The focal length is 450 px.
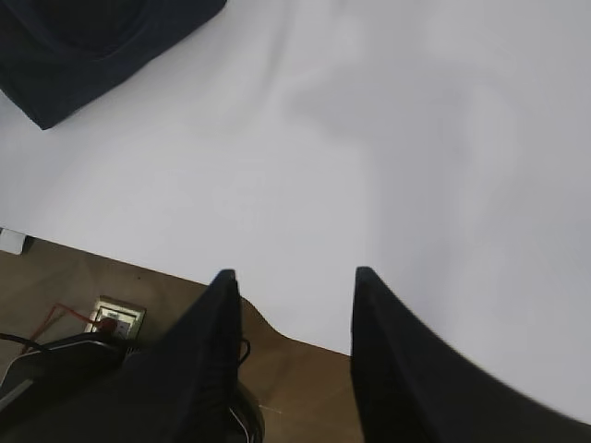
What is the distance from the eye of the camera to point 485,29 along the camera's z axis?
0.51 m

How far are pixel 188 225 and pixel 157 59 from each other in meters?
0.19

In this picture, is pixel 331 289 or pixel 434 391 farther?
pixel 331 289

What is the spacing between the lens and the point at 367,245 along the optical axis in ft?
1.46

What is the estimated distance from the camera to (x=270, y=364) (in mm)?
1057

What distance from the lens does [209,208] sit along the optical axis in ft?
1.48

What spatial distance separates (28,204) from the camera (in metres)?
0.45

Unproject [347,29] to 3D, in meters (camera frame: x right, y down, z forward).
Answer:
(0.055, -0.194, 0.502)

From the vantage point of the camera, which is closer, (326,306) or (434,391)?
(434,391)

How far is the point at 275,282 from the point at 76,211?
0.683 ft

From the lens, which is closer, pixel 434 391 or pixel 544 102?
pixel 434 391

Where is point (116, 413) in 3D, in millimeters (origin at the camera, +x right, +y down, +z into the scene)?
(-24, 28, 62)

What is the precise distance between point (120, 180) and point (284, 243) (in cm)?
17.7

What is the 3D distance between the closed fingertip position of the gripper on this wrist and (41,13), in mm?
329

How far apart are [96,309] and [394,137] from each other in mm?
888

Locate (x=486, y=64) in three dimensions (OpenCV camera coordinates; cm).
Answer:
(20.5, -15.3, 49.5)

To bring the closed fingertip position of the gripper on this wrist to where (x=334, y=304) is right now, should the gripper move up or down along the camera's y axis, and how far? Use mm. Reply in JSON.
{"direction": "down", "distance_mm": 69}

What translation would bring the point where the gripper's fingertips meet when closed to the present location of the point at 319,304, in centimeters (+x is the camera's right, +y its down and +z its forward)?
(2.2, 6.9, 30.9)

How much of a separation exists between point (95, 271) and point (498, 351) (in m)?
0.97

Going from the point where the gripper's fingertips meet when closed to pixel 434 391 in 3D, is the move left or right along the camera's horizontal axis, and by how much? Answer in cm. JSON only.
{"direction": "right", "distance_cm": 2.2}

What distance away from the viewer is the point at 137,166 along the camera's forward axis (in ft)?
1.51

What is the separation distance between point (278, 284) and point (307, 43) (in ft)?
0.86

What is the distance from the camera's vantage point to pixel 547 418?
0.06m

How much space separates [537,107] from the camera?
0.48 metres

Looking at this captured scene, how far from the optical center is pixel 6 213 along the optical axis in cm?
44.6
